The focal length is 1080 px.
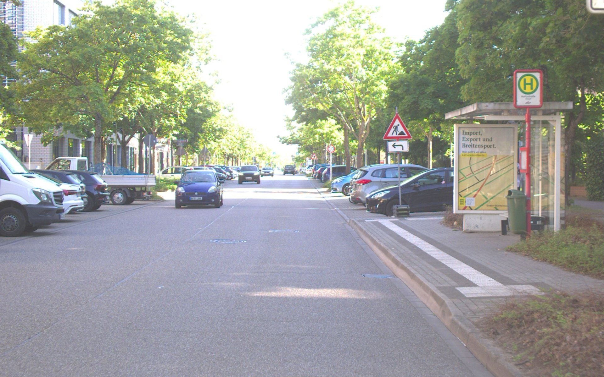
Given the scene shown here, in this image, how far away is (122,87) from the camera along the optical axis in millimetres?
54549

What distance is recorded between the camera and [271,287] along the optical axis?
13.9 m

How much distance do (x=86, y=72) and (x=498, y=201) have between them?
3175cm

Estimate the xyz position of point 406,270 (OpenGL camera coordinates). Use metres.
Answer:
(1.63, -1.31, -16.48)

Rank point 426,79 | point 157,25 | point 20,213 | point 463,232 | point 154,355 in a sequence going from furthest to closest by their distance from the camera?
1. point 157,25
2. point 426,79
3. point 20,213
4. point 463,232
5. point 154,355

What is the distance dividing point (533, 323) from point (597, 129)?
2620 centimetres

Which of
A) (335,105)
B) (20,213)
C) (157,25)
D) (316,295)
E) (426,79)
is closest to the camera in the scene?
(316,295)

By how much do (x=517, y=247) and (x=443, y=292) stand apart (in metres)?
5.80

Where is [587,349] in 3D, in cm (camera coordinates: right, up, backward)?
(196, -112, -734)

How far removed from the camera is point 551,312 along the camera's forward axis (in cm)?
886

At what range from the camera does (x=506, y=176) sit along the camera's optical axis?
22.4m

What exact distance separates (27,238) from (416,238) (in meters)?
8.45

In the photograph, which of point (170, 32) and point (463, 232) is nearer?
point (463, 232)

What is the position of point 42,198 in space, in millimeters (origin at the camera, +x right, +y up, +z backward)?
(-5873, -320, -24590)

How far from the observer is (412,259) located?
1675 cm

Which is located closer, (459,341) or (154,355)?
(154,355)

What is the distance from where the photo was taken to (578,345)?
757 centimetres

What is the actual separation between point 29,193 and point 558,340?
727 inches

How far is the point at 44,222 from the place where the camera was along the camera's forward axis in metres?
24.8

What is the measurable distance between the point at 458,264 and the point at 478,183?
22.5 ft

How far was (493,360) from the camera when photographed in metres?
8.90

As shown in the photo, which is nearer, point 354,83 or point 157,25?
point 157,25

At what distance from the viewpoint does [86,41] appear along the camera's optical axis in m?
48.2
